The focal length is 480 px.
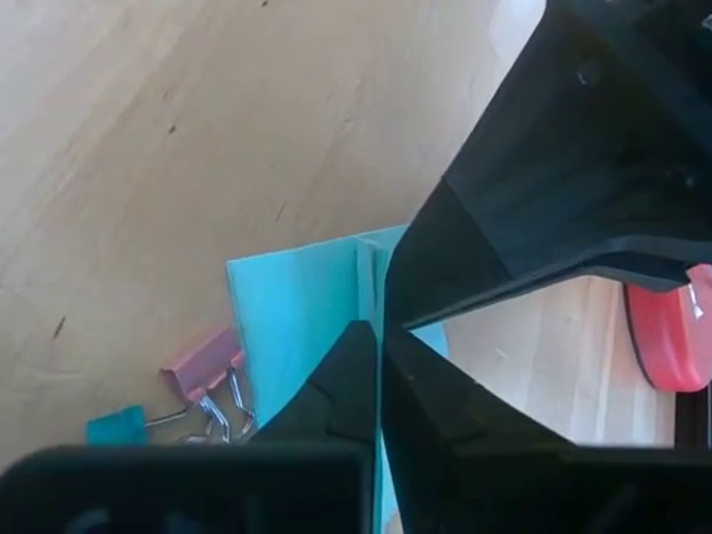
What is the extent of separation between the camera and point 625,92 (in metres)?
0.101

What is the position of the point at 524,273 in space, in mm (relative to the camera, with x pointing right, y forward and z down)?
(39, 115, 2)

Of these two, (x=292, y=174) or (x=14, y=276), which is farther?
(x=292, y=174)

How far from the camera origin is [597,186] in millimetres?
107

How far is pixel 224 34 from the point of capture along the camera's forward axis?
101 millimetres

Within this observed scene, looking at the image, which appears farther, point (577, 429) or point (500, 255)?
point (577, 429)

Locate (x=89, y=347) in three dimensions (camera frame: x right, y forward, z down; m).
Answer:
(-0.046, 0.080, 0.014)

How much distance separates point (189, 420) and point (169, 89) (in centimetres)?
6.5

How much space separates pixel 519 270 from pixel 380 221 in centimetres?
4.0

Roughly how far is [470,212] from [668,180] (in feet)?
0.130

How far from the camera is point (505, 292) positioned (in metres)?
0.120

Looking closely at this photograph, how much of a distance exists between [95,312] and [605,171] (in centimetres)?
10.5

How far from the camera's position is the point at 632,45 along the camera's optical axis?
0.094 metres

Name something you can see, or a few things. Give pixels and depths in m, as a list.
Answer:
- pink binder clip (208,370): 0.096 m

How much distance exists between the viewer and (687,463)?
3.7 cm

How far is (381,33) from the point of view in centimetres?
14.0

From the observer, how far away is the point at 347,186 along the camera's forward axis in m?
0.128

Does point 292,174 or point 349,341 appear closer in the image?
point 349,341
